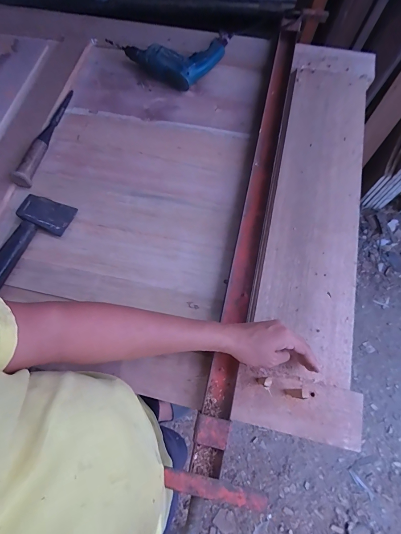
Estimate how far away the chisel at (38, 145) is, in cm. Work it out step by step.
Edges: (69, 91), (24, 187)
True size ≈ 27.5 cm
Apparent size = √((69 - 24)² + (187 - 91)²) = 106 px
Focal length ≈ 270 px
Depth = focal length × true size / apparent size = 270 × 27.5 / 106 = 70.0 cm
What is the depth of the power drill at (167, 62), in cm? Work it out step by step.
Edges: (119, 48), (231, 35)
True size ≈ 32.2 cm
Apparent size = √((231 - 119)² + (48 - 35)²) = 113 px
Depth = focal length × true size / apparent size = 270 × 32.2 / 113 = 76.9 cm
